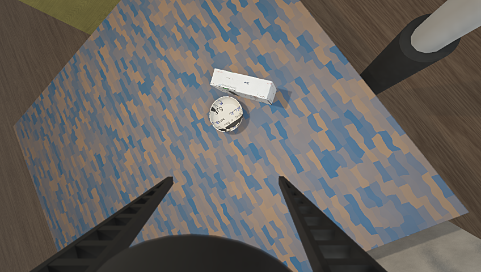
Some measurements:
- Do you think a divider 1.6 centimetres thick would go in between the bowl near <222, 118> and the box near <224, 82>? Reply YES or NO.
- NO
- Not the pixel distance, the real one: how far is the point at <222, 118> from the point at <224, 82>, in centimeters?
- ~10.5 centimetres
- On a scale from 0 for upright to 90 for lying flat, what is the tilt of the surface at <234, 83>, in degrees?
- ~90 deg
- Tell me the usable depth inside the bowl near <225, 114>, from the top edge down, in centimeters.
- ~2.3 centimetres
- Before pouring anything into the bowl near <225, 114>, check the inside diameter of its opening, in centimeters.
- ~8.5 centimetres
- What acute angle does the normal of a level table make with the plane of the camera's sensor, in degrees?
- ~72 deg
